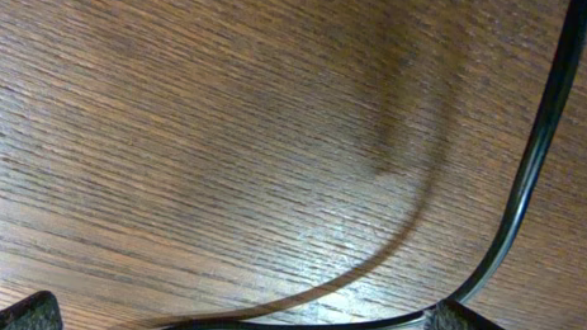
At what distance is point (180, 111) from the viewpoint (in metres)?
0.100

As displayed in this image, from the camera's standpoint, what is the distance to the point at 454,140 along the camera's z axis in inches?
4.35

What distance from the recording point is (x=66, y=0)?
0.283 feet

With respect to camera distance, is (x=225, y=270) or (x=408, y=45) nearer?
(x=408, y=45)

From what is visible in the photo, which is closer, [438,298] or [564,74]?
[564,74]

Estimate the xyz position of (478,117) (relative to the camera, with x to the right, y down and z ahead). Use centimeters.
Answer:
(4.6, -1.2, 10.8)

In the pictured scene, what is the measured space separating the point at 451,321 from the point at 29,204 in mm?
112

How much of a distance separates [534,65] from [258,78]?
0.215 ft

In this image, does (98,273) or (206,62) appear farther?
(98,273)

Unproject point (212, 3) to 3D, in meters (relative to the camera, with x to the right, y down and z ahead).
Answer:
(-0.018, -0.035, 0.090)

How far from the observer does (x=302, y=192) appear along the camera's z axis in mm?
114

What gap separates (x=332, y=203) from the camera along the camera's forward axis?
0.383 ft

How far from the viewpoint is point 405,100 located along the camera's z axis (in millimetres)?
104

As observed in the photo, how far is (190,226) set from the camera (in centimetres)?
11.7

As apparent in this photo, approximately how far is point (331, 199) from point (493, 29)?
0.056 meters

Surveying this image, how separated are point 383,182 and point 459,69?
3.4cm

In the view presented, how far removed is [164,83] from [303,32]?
0.035 meters

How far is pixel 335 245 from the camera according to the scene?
0.124 m

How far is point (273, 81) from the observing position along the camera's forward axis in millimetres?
99

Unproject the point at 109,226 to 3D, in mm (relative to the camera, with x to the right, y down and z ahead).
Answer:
(-53, 18, 114)

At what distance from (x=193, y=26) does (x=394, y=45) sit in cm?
4.6
